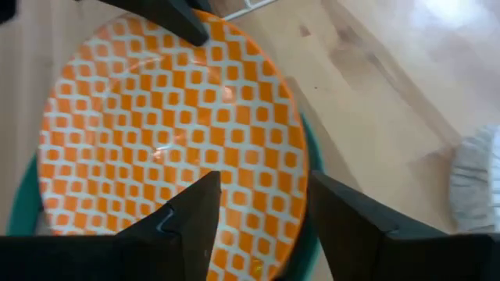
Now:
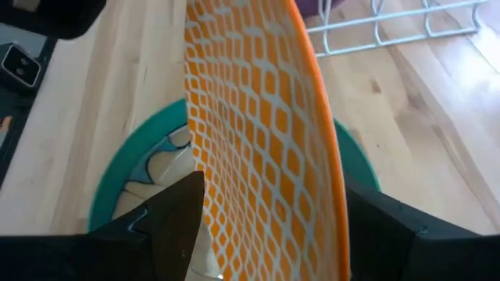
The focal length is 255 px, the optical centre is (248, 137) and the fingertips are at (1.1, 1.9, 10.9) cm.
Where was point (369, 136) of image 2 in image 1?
[305, 81]
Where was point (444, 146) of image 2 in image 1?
[381, 71]
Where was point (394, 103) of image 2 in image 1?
[326, 41]
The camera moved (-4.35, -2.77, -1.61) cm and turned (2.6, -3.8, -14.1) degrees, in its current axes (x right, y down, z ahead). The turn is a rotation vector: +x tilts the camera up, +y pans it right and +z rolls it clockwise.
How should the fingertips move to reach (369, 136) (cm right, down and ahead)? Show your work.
Match in image 1: (305, 81)
Lens distortion: small
Corrected for the turn = (305, 81) rotated by (-2.6, 3.8, 14.1) degrees = (333, 110)
Disparity in x = 333 - 369 = -36 px
Pixels from centre = 333 - 248 = 85 px
Depth = (focal length × move right - pixels from centre × move ahead) / disparity = (255 × (-4.35) - 85 × (-1.61)) / (-36) = (-1109.25 - (-136.85)) / (-36) = -972.4 / (-36) = 27.0 cm
Right of the camera = (x - centre x) × depth / focal length = (369 - 248) × 27.0 / 255 = 12.8 cm
Down from the camera = (y - centre y) × depth / focal length = (136 - 137) × 27.0 / 255 = -0.1 cm
Offset = (right, down, depth) - fingertips = (12.8, -0.1, 27.0) - (1.1, 1.9, 10.9) = (11.7, -2.0, 16.1) cm
Would closing now pinch that exact spot? no
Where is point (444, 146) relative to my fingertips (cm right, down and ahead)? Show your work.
Match in image 1: (381, 71)
Lens distortion: small
Corrected for the turn = (381, 71) rotated by (-2.6, 3.8, 14.1) degrees = (413, 118)
Disparity in x = 413 - 444 = -31 px
Pixels from centre = 413 - 248 = 165 px
Depth = (focal length × move right - pixels from centre × move ahead) / disparity = (255 × (-4.35) - 165 × (-1.61)) / (-31) = (-1109.25 - (-265.65)) / (-31) = -843.6 / (-31) = 27.2 cm
Right of the camera ≈ 21.2 cm
Down from the camera ≈ 0.9 cm
Offset = (right, down, depth) - fingertips = (21.2, 0.9, 27.2) - (1.1, 1.9, 10.9) = (20.1, -1.0, 16.3) cm
Would closing now pinch that exact spot? no
